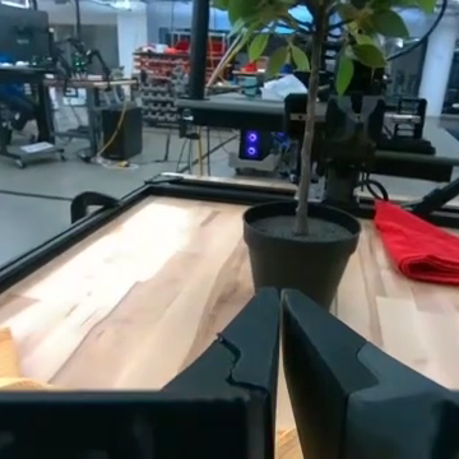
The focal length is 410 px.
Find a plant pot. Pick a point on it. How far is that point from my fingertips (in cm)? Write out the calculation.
Where the fingertips would meet: pixel (280, 306), depth ~ 11.0 cm
Plant pot: pixel (298, 263), depth ~ 41.2 cm
Ahead = object depth - fingertip depth = 41.2 - 11.0 = 30.2 cm
Right of the fingertips ~ 4.7 cm
Down from the fingertips ~ 1.0 cm
Straight-line distance = sqrt(ahead**2 + right**2 + down**2) = sqrt(30.2**2 + 4.7**2 + 1.0**2) = 30.6 cm
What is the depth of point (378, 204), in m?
0.819
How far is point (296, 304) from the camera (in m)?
0.094
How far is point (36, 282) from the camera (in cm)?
53.5
